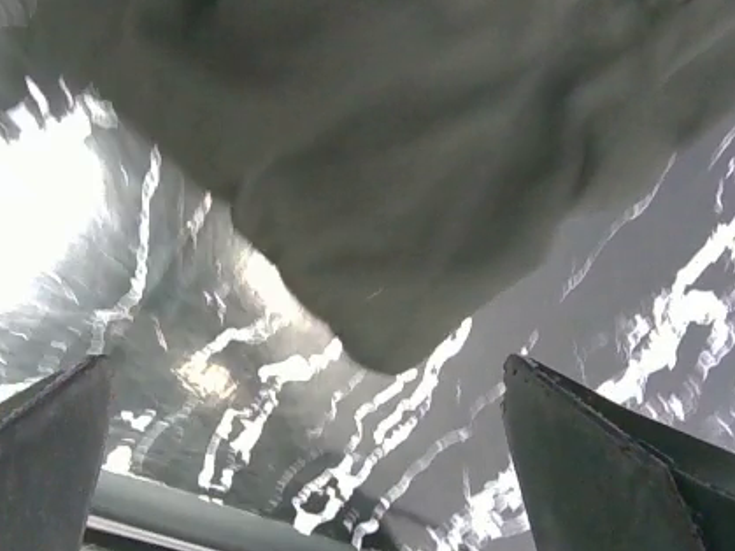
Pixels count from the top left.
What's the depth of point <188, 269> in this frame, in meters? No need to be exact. Roughly 0.26 meters
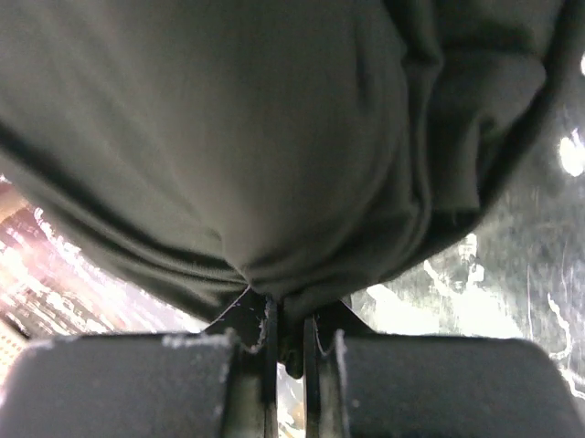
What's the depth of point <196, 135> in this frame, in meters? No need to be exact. Roughly 0.10 meters
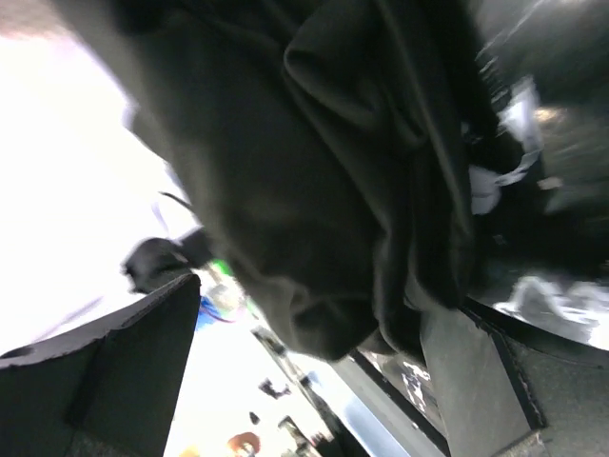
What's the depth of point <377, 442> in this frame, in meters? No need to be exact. Roughly 0.59 meters
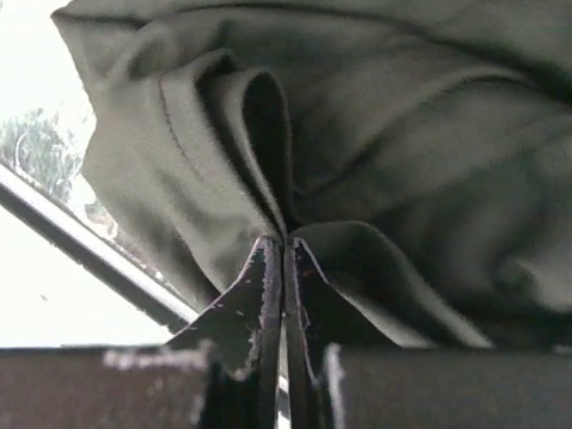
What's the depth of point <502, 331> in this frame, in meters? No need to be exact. Roughly 0.16 meters
